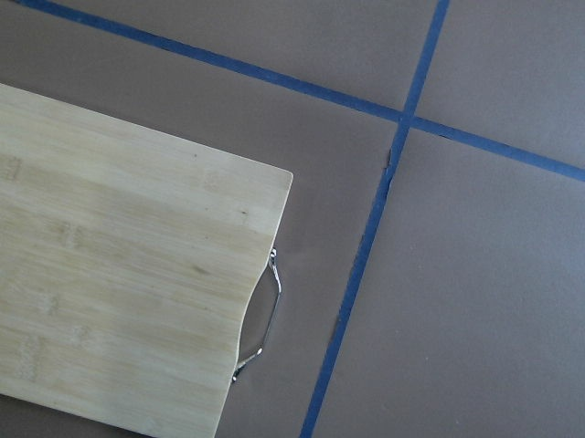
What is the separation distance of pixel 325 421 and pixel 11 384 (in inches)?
10.39

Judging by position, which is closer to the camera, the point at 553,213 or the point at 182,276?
the point at 182,276

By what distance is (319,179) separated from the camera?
0.364 m

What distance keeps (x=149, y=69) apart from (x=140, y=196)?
110mm

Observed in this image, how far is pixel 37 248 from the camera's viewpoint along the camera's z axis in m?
0.345

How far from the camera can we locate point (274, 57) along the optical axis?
0.364m

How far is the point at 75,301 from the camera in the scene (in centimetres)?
34.6

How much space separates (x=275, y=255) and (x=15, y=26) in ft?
0.970

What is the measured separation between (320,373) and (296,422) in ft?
0.154

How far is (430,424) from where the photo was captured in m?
0.368

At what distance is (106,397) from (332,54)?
0.346 m

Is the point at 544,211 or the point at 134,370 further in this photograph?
the point at 544,211

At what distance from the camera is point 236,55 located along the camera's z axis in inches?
14.28

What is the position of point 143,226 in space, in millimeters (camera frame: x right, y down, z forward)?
(-124, 8, 347)

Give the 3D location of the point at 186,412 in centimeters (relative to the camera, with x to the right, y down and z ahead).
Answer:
(-8.9, 16.3, 35.1)

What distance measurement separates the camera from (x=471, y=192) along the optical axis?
369 mm

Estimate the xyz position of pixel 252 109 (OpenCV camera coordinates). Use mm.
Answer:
(-35, -93, 363)

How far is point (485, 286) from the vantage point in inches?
14.58

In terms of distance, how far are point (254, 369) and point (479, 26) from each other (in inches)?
14.08

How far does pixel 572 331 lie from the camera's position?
37.3 cm
